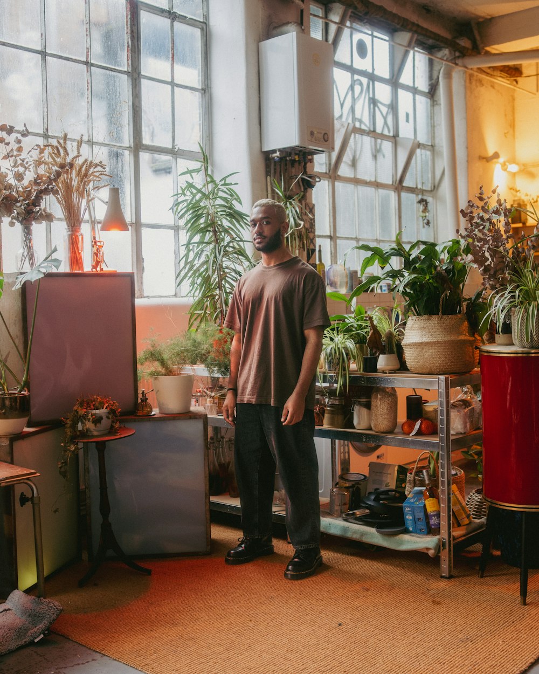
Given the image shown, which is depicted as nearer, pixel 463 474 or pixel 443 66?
pixel 463 474

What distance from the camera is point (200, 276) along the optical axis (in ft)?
15.0

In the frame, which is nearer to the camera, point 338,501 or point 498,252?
point 498,252

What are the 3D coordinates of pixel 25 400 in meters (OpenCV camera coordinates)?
(-1.08, 0.28, 3.11)

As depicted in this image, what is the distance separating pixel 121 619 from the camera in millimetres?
2842

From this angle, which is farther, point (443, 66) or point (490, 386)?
point (443, 66)

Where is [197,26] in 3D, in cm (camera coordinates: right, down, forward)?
(-53, -229, 520)

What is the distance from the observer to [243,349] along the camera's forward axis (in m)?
3.46

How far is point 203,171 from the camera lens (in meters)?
4.99

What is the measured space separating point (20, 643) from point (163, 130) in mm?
3497

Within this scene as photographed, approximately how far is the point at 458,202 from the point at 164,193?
3607 millimetres

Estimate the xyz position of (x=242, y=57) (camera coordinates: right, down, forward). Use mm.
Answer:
(-194, -1989, 5012)

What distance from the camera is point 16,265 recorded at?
11.3 ft

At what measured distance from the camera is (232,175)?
4.98 m

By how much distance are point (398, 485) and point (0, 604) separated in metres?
2.02

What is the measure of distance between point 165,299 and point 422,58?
4427 millimetres

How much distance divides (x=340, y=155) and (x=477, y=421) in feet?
11.5

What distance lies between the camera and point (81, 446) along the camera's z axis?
367 centimetres

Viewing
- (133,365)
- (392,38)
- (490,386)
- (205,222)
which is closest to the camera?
(490,386)

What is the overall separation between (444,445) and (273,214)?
1.33 meters

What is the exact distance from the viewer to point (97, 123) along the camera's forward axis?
4.54 m

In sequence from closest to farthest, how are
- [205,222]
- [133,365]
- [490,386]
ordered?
[490,386] < [133,365] < [205,222]

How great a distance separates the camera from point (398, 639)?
2607mm
